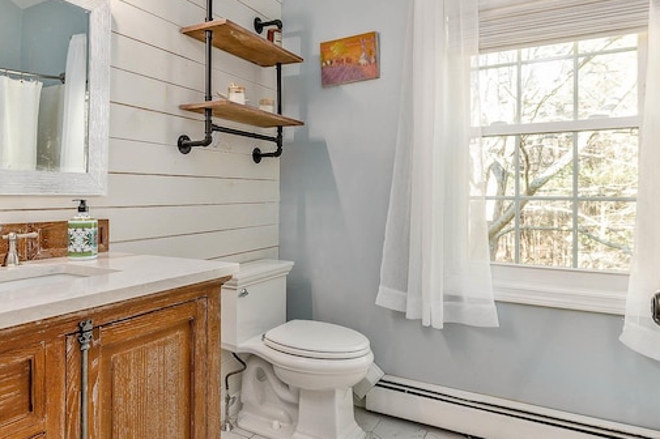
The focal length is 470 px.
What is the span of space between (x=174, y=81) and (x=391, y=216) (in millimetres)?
1119

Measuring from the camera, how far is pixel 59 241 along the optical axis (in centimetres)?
141

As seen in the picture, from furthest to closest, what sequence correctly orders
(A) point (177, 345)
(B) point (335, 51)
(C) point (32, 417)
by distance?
(B) point (335, 51) → (A) point (177, 345) → (C) point (32, 417)

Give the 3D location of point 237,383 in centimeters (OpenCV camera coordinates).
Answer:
(-45, 79, 226)

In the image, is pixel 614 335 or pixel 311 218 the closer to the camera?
pixel 614 335

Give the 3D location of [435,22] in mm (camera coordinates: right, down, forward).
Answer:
(461, -863, 2048)

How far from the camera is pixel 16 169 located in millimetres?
1291

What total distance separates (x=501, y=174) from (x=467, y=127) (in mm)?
315

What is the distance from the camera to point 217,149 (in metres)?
2.10

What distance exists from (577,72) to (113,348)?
2.06m

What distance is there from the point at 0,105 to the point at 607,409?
2.39 m

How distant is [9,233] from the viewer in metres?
1.25

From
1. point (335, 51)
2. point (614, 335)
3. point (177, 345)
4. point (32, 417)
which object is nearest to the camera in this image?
point (32, 417)

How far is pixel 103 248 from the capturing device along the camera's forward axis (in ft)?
5.08

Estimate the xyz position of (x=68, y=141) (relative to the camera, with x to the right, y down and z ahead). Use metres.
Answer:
(-0.84, -0.25, 1.44)

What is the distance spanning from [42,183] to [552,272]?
1951mm

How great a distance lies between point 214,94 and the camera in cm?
204

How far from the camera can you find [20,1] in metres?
1.29

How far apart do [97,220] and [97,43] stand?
1.95ft

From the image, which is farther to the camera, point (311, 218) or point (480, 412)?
point (311, 218)

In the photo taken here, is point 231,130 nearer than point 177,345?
No

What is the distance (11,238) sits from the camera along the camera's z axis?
4.00ft

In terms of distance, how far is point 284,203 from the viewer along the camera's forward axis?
102 inches
